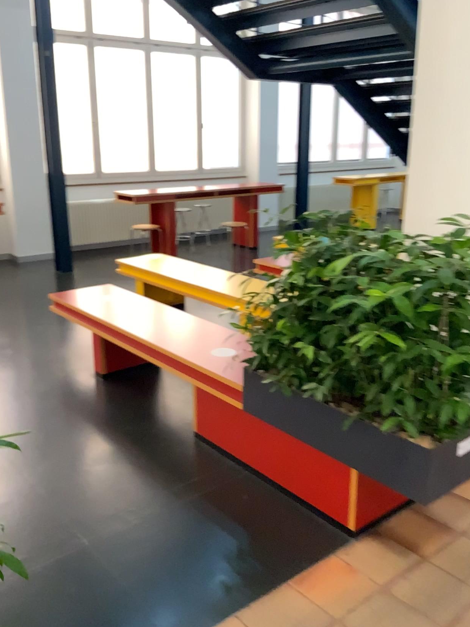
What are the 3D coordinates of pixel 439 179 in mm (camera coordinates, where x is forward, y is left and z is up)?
(2981, -998, 654)

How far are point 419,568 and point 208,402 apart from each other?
126 centimetres

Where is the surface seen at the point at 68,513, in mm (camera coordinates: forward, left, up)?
(2643, 717, -860)

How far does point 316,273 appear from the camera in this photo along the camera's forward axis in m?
2.42

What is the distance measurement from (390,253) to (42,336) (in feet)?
11.1

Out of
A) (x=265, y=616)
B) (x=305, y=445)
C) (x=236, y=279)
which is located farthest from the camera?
(x=236, y=279)

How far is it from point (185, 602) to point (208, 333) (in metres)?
1.66

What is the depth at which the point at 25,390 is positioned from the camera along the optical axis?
3862mm

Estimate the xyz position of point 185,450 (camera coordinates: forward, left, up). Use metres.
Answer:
(3.17, 0.26, -0.71)

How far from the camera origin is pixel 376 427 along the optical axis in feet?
7.39

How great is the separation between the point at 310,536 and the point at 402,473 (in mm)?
543

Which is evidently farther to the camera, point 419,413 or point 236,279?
point 236,279

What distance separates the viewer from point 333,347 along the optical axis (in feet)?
7.87

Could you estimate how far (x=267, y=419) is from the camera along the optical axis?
9.08 feet

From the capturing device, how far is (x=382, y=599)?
2157 mm

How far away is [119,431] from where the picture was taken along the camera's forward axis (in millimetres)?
3366

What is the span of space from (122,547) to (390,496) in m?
1.15

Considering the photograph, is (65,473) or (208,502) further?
(65,473)

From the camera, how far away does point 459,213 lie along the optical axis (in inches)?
90.2

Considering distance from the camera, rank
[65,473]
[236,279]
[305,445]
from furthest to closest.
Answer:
[236,279]
[65,473]
[305,445]

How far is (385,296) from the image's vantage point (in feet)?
6.85

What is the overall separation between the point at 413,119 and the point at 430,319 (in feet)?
4.43

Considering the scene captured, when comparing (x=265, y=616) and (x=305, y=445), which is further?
(x=305, y=445)
